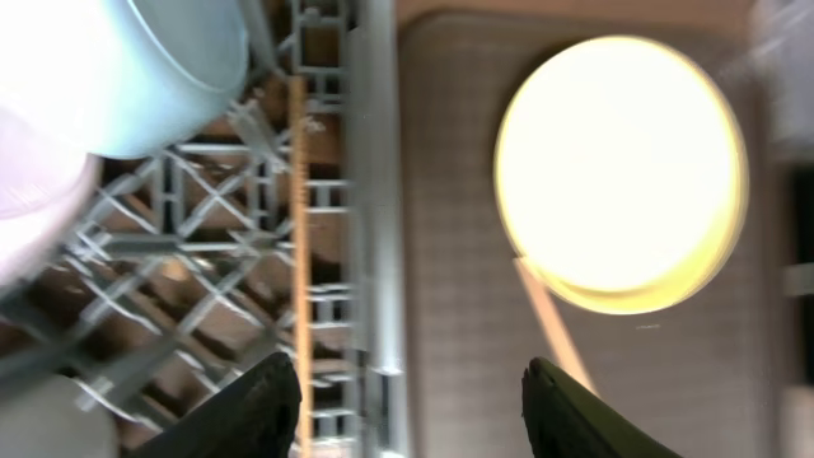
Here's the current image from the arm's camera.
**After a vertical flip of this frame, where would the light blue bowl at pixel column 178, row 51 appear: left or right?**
Left

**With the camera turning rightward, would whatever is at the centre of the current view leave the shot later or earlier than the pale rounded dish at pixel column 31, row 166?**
Later

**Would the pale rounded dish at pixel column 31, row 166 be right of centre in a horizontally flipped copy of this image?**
Yes

